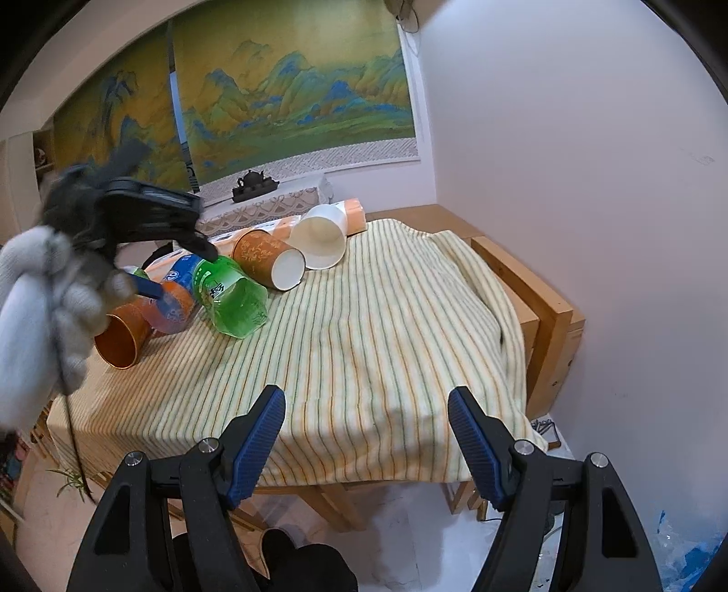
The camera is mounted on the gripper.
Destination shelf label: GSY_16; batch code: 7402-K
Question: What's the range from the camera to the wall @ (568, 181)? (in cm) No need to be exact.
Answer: Roughly 57 centimeters

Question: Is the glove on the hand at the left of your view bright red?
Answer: No, the glove on that hand is white.

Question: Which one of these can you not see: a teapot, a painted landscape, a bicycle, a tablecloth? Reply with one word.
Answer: Bicycle

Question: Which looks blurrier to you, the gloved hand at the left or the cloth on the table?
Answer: The gloved hand

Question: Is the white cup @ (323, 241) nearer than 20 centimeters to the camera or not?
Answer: No

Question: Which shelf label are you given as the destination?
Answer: The destination shelf label is GSY_16.

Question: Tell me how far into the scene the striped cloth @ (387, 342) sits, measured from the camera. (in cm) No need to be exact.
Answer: Roughly 23 centimeters

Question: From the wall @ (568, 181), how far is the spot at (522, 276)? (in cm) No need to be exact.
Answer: Roughly 53 centimeters

